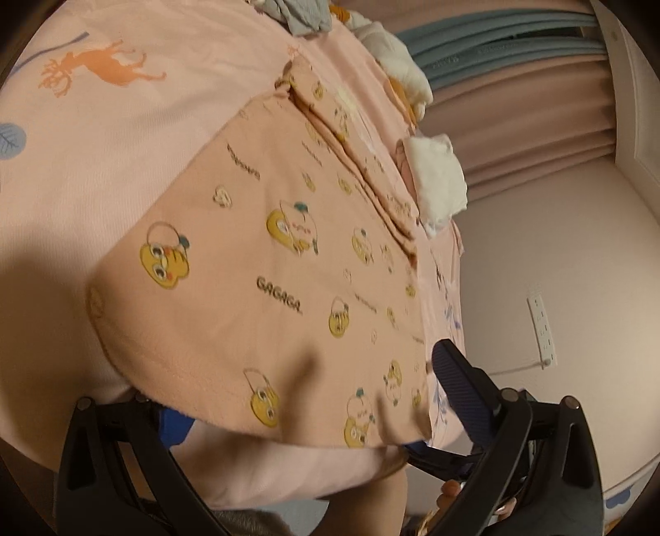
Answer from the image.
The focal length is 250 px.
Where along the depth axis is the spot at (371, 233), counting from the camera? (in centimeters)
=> ~29.9 cm
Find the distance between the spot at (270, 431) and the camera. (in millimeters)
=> ~99 mm
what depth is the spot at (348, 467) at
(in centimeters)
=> ~14.6 cm
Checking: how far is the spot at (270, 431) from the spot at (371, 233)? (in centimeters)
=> ~24.5 cm
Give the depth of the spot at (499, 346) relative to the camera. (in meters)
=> ~1.122 m
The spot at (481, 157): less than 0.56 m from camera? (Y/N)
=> N
